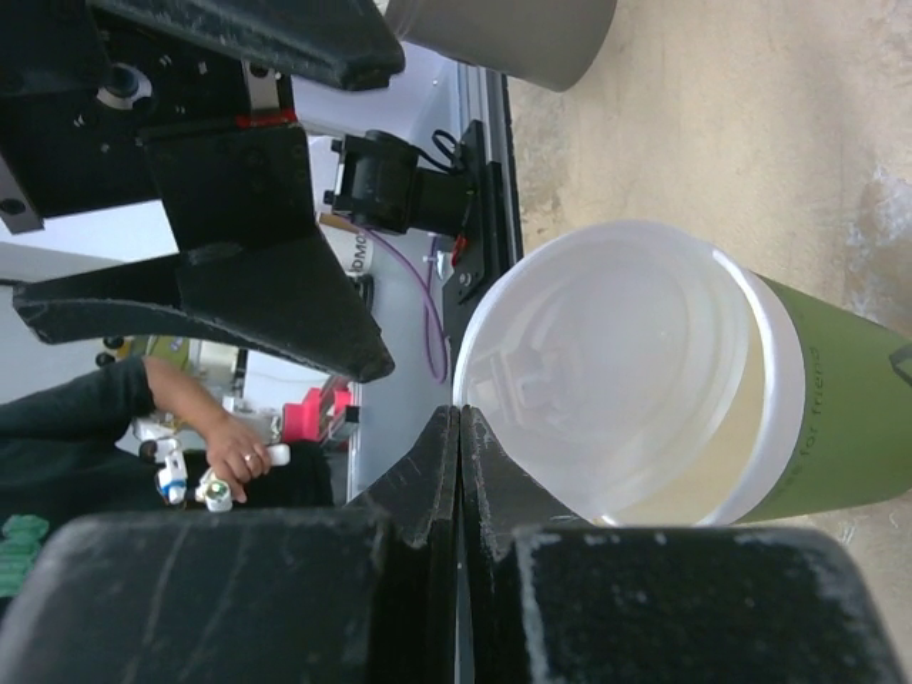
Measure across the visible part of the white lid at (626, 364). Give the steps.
Actual size ≈ 6.9 cm
Endpoints: (521, 264), (706, 441)
Size in the image = √((706 - 521)² + (441 - 264)²) = 256 px
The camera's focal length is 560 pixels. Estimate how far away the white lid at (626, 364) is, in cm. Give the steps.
Distance from the camera = focal length × actual size / size in the image = 560 × 6.9 / 256 = 15.1 cm
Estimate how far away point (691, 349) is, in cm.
15.1
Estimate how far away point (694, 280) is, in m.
0.15
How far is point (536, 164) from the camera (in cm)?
48.5
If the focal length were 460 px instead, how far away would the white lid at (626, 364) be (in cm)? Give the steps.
Distance from the camera = focal length × actual size / size in the image = 460 × 6.9 / 256 = 12.4 cm
